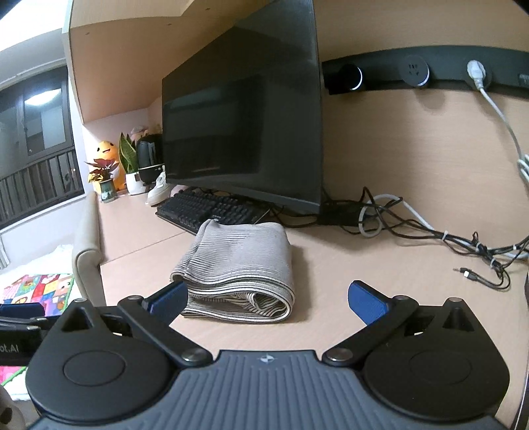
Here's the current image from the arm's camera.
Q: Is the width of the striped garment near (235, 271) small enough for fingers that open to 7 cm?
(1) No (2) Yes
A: (1)
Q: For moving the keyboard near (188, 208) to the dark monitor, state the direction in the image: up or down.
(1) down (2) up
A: (2)
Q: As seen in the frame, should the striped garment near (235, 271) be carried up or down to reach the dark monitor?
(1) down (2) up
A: (2)
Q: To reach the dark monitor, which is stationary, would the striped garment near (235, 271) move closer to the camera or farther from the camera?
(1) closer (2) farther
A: (2)
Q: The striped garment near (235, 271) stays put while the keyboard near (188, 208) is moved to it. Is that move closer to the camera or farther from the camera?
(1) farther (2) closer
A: (2)
